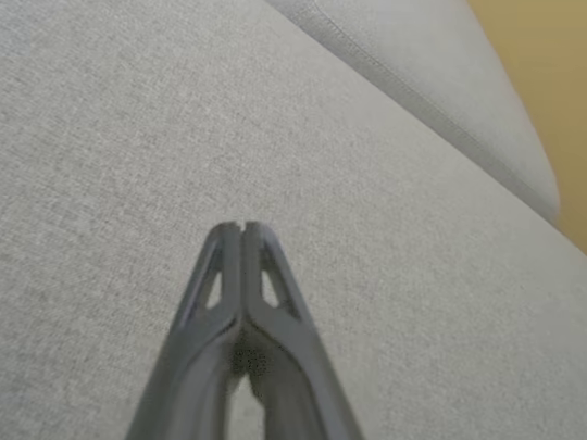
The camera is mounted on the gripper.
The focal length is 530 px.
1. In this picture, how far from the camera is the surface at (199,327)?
about 78 mm
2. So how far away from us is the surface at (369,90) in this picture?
about 440 mm
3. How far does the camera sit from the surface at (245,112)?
about 279 mm
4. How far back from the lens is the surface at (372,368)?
about 236 mm
